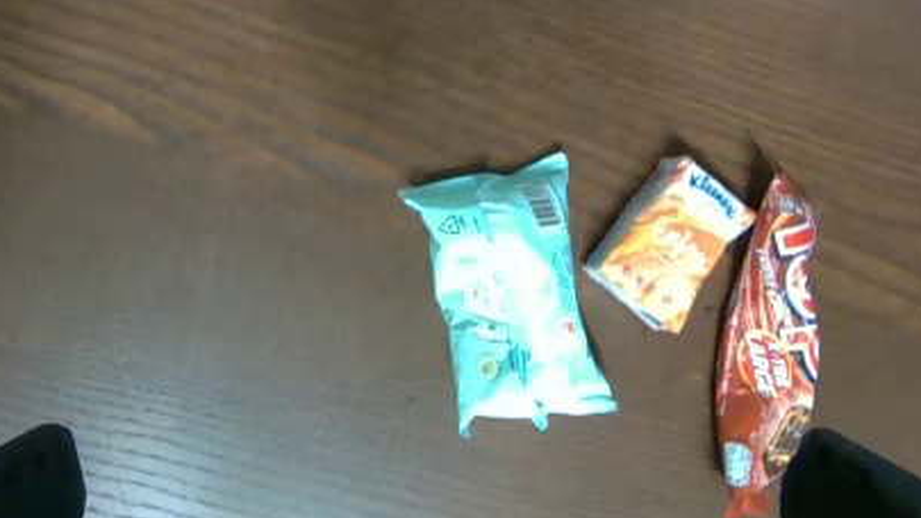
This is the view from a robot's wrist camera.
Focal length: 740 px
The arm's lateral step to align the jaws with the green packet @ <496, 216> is 0.031 m right.
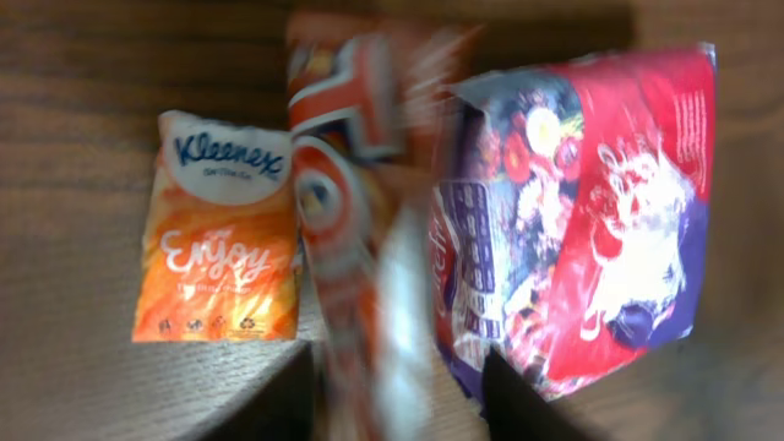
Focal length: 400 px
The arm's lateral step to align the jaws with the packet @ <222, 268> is 0.054 m left.
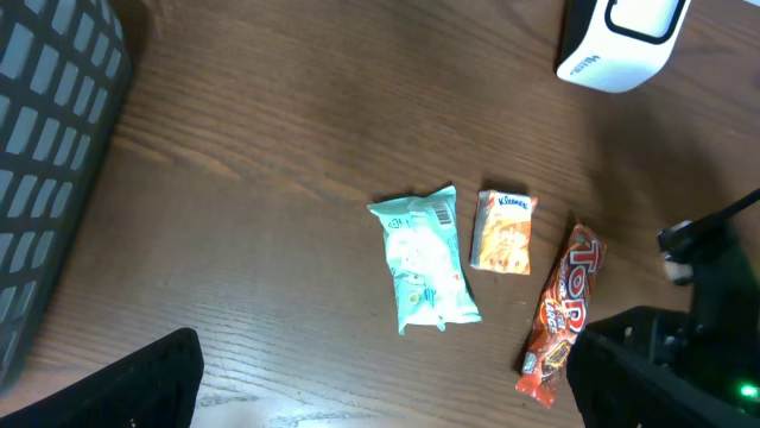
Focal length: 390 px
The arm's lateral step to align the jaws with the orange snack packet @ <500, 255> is 0.106 m right.
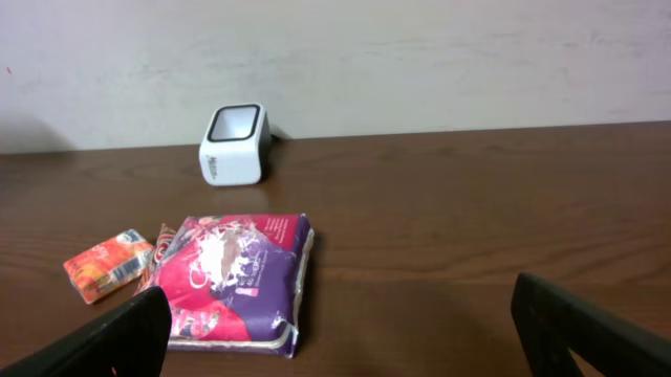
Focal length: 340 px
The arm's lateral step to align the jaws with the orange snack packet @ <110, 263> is 0.218 m left.
